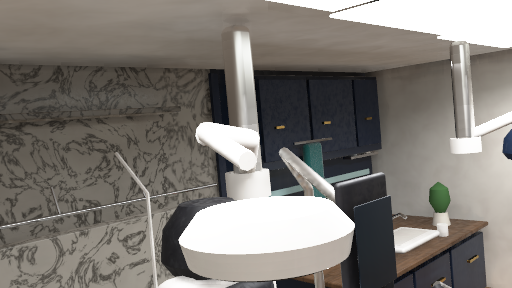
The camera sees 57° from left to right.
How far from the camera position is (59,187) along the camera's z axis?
3890mm

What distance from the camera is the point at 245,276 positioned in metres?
1.281

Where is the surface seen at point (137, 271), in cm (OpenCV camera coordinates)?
(-96.1, 103.4, 386.0)

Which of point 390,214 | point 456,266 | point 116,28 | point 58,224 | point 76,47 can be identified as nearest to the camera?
point 390,214

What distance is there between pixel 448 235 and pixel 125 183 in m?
3.654

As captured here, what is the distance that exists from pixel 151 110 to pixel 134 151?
1.621 feet

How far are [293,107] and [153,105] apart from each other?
1679 millimetres

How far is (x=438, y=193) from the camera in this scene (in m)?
5.906

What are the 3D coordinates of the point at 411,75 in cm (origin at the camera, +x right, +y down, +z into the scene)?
(217.4, -95.8, 665.6)

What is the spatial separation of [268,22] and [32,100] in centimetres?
204.5

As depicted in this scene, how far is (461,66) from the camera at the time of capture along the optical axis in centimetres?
420.6

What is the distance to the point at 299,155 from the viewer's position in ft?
18.049

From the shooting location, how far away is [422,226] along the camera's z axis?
601.1 cm

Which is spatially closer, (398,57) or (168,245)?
(168,245)

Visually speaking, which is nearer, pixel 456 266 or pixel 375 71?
pixel 456 266

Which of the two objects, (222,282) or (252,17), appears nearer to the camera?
(222,282)

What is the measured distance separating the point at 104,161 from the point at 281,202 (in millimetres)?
2894

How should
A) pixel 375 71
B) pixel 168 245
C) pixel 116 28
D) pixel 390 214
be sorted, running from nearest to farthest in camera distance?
pixel 168 245, pixel 390 214, pixel 116 28, pixel 375 71

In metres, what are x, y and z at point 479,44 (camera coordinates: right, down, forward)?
(2.365, -1.053, 5.038)

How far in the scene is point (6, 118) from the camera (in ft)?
10.831

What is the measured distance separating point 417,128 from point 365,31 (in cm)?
341.7

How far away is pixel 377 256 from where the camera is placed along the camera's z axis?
6.687 feet

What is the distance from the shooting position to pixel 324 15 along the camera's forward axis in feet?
9.624
